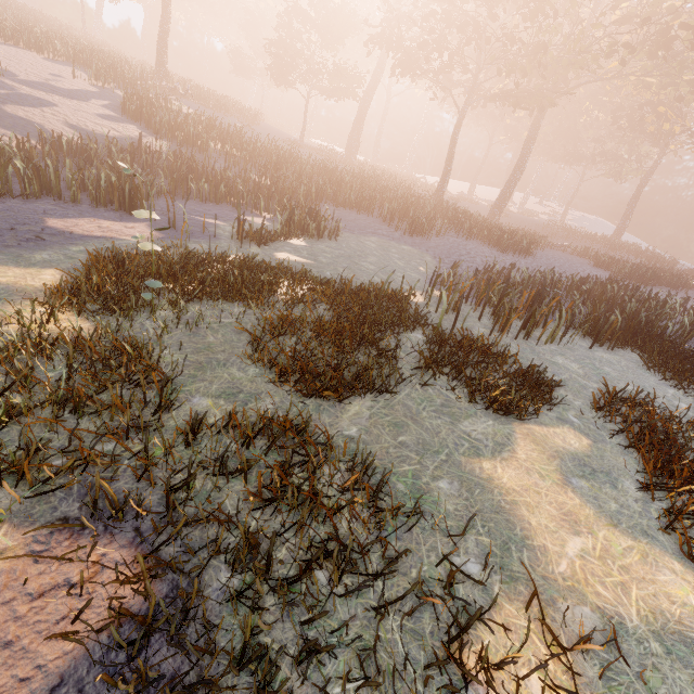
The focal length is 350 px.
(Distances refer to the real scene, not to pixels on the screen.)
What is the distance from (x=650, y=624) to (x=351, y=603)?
2.69 meters

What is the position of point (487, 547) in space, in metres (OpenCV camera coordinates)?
(1.37, 1.96, 3.40)

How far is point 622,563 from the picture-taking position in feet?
11.7

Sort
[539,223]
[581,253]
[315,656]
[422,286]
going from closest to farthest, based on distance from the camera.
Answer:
1. [315,656]
2. [422,286]
3. [581,253]
4. [539,223]

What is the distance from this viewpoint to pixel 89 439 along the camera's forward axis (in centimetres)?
363

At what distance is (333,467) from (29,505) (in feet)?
8.89

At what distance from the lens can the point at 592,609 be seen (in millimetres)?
3068

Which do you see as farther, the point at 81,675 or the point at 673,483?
the point at 673,483

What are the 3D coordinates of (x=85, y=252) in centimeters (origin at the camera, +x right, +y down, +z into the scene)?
(-571, -207, 757)

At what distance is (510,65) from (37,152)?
28.6 meters

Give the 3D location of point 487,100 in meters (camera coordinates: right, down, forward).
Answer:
(13.56, -23.82, 33.50)

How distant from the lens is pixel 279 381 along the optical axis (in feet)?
16.1

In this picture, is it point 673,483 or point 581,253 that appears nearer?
point 673,483

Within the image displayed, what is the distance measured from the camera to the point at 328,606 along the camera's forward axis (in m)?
2.69

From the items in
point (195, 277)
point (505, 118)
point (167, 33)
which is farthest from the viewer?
point (505, 118)

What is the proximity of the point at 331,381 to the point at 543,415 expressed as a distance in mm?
3667

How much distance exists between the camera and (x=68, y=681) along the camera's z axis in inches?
82.7

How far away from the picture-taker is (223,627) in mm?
2461

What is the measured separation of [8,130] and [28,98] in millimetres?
4922

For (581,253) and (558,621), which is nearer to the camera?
(558,621)

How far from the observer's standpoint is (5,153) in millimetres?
11930

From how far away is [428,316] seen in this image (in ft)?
29.4

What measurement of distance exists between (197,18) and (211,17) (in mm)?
15517
